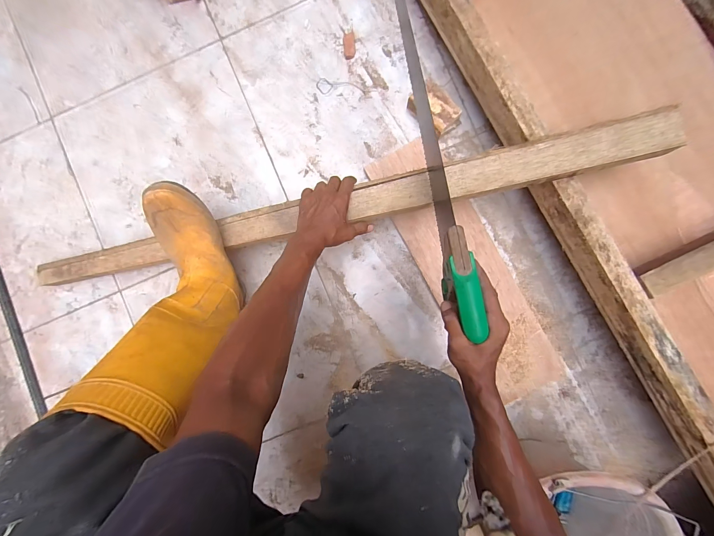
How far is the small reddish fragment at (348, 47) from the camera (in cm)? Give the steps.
Edges: (349, 31), (350, 59)
Actual size ≈ 5.7 cm
Size in the image = sqrt((350 - 349)^2 + (59 - 31)^2) = 28 px
Focal length ≈ 300 px
Depth = focal length * actual size / size in the image = 300 * 5.7 / 28 = 61.1 cm
